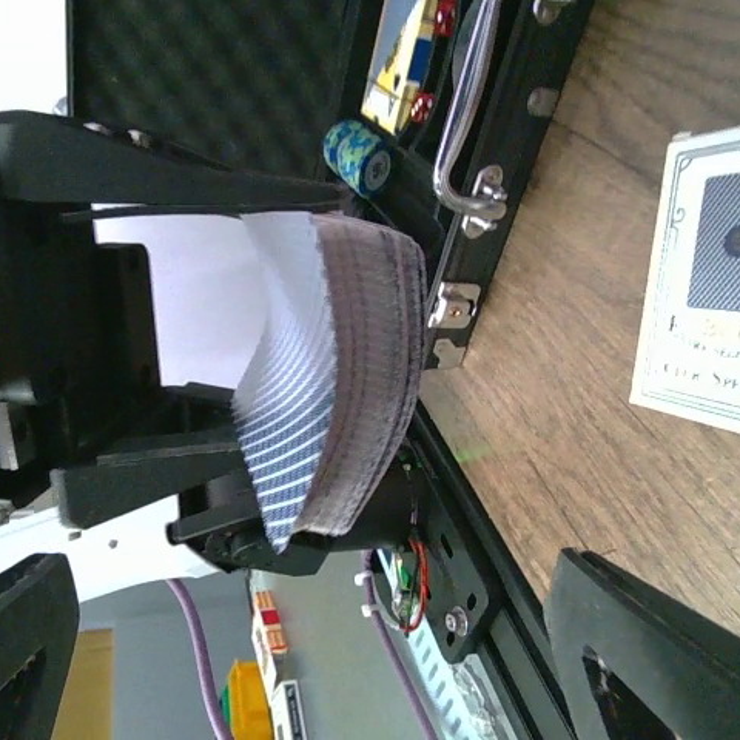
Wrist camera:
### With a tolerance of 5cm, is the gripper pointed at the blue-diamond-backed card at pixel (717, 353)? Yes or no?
no

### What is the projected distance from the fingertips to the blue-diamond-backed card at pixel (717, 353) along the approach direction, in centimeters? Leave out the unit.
9.4

